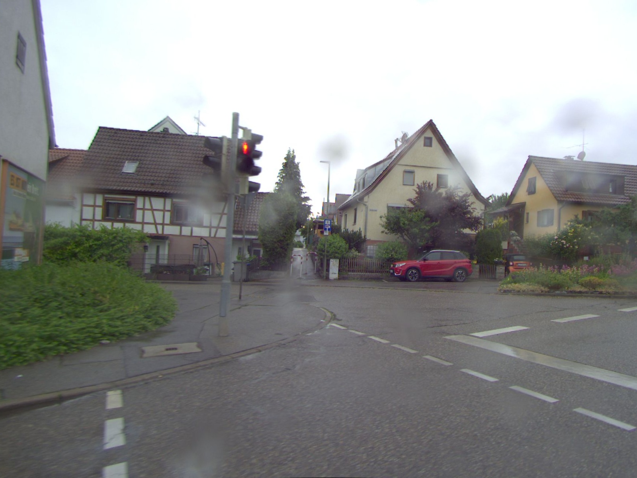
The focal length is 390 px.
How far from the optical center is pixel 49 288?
618 centimetres

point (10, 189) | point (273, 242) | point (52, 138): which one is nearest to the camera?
point (10, 189)

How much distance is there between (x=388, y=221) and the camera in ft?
78.5

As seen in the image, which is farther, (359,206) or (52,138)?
(359,206)

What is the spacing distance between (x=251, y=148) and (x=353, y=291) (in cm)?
824

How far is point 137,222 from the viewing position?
79.0 feet

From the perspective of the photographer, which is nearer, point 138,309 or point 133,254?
point 138,309

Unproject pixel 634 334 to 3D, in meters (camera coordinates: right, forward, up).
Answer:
(5.67, 6.86, -1.64)

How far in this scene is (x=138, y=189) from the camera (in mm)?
23851

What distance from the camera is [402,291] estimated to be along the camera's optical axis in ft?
45.0

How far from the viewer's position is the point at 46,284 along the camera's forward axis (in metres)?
6.35

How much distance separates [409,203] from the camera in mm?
25714

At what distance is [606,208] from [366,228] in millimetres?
14623

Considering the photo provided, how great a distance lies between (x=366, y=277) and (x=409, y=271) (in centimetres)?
236

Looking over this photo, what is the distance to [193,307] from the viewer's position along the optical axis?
9076 mm

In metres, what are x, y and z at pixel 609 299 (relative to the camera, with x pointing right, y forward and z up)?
(8.47, 11.12, -1.69)

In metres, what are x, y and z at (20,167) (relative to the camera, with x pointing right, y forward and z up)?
(-7.88, 10.66, 1.81)

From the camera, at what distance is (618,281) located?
12996mm

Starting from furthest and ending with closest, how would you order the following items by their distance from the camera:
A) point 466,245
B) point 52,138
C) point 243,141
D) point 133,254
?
point 466,245
point 133,254
point 52,138
point 243,141

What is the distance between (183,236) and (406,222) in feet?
43.9

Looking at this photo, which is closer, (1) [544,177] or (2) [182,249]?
(2) [182,249]

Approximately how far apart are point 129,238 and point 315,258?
34.9ft

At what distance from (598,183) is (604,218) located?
14.0ft
